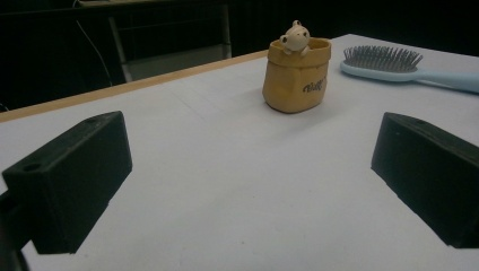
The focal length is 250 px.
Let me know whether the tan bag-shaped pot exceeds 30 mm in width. yes
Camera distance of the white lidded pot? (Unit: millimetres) I can't tell, because I don't see any white lidded pot.
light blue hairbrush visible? yes
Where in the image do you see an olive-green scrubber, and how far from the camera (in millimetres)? I can't find the olive-green scrubber in this picture.
